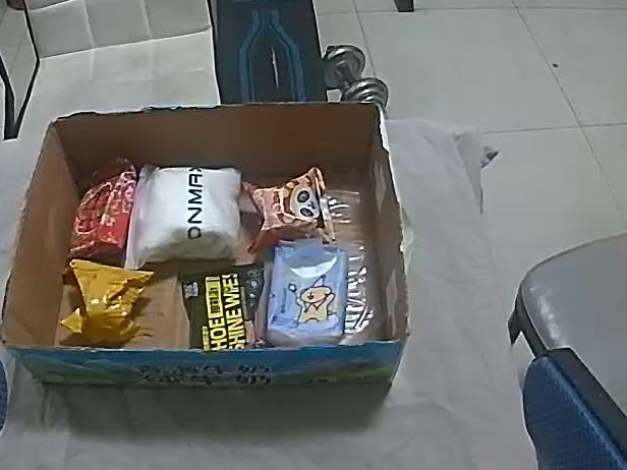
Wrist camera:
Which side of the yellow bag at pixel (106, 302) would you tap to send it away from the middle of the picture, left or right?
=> right
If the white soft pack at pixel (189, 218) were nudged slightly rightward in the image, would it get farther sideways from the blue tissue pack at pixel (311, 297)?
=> no
